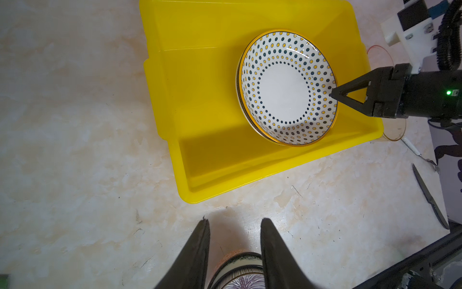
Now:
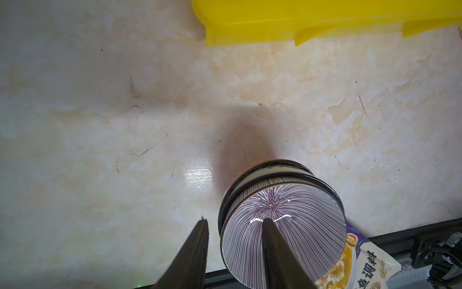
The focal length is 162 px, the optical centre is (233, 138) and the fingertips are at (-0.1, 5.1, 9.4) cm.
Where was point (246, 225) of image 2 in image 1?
out of view
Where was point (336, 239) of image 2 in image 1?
out of view
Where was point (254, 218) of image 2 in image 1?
out of view
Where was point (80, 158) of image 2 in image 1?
[94, 280]
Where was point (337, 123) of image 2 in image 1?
[283, 207]
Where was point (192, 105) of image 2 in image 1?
[179, 219]
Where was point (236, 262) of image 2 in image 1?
out of view
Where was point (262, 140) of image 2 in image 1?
[232, 232]
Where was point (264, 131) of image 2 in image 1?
[232, 225]
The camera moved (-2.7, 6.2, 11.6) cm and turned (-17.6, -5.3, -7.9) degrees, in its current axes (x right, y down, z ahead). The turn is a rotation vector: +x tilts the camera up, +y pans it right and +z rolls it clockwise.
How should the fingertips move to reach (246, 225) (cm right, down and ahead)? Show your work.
In image 1: out of view, so can't triangulate
Depth by eye ≈ 14.6 cm
Right of the camera ≈ 1.2 cm
Down from the camera ≈ 7.3 cm
Offset = (right, down, depth) - fingertips = (1.2, 7.3, 14.6) - (-0.1, 5.1, 9.4) = (1.3, 2.2, 5.2) cm
Is that point where the fingertips would close? no
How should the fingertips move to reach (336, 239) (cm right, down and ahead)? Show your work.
In image 1: out of view, so can't triangulate
Depth by eye ≈ 14.7 cm
Right of the camera ≈ 9.3 cm
Down from the camera ≈ 8.6 cm
Offset = (right, down, depth) - fingertips = (9.3, 8.6, 14.7) - (-0.1, 5.1, 9.4) = (9.4, 3.5, 5.3) cm
Is that point where the fingertips would close? no
